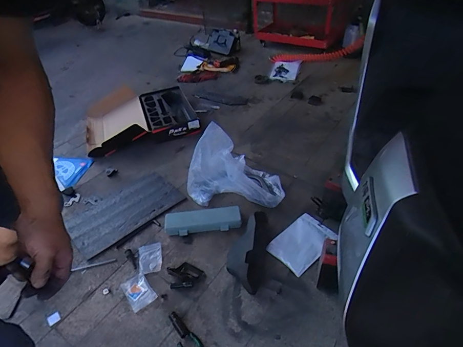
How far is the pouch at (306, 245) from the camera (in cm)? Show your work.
Endpoints: (320, 223), (282, 263)
Actual size ≈ 20.1 cm
Size in the image = √((320 - 282)² + (263 - 223)²) = 55 px
Focal length ≈ 300 px
Depth = focal length · actual size / size in the image = 300 · 20.1 / 55 = 109.6 cm
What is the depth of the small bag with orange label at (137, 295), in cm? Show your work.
Endpoints: (129, 279), (147, 306)
Actual size ≈ 10.3 cm
Size in the image = √((147 - 129)² + (306 - 279)²) = 32 px
Depth = focal length · actual size / size in the image = 300 · 10.3 / 32 = 96.6 cm
